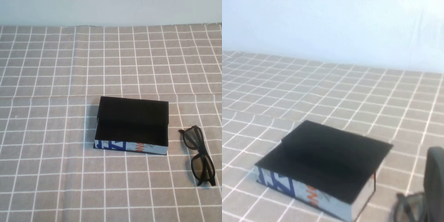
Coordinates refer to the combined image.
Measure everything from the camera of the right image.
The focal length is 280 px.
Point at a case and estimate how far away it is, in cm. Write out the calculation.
Pixel: (325, 159)
Endpoints: (277, 145), (375, 186)
Apparent size = sqrt((375 - 277)^2 + (186 - 145)^2) = 106 px
Physical size ≈ 17.0 cm
Distance = focal length * physical size / apparent size = 280 * 17.0 / 106 = 44.9 cm
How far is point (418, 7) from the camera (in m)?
0.668
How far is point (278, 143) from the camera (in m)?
0.529
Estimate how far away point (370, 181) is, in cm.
38.4
